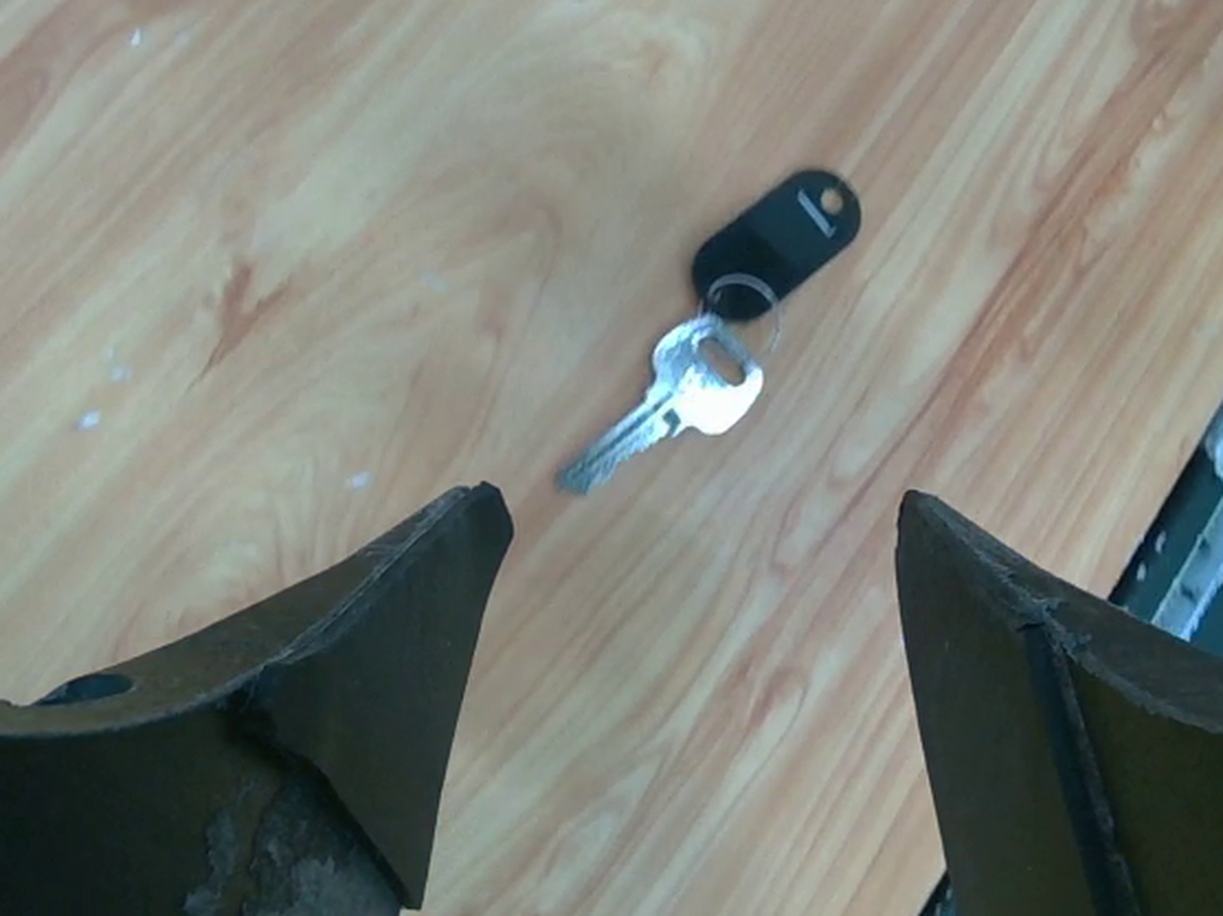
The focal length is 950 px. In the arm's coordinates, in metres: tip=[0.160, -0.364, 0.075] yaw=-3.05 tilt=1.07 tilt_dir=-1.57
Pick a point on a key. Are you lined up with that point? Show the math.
Key: pixel (697, 400)
Spot straight below the gripper: (637, 526)
Error right in the image ≈ 0.013 m
Error up in the image ≈ 0.029 m
Image right, in the arm's axes = (cos(yaw), sin(yaw)) = (cos(-3.05), sin(-3.05)) = (-0.996, -0.091)
Image up, in the arm's axes = (-sin(yaw), cos(yaw)) = (0.091, -0.996)
Move = error right × image right + error up × image up = 0.013 × (-0.996, -0.091) + 0.029 × (0.091, -0.996) = (-0.010, -0.030) m
Target = tip + move = (0.160, -0.364) + (-0.010, -0.030) = (0.150, -0.394) m
Length of the move = √((-0.010)² + (-0.030)²) = 0.032 m
Lined up (within 0.02 m)? 0.032 ≥ 0.02, so no
